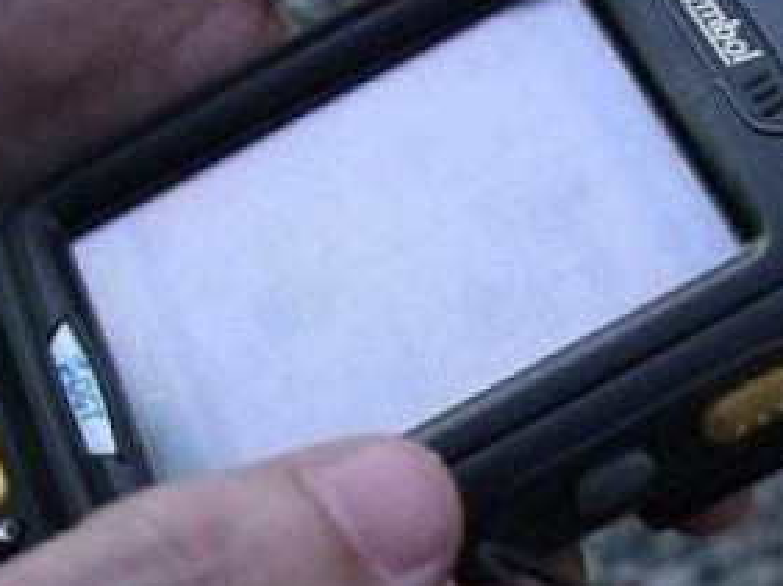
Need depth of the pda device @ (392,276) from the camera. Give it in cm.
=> 47.3 centimetres
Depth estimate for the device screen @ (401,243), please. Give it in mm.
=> 476 millimetres
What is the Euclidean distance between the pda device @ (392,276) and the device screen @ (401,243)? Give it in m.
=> 0.005 metres
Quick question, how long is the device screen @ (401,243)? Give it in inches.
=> 2.8 inches
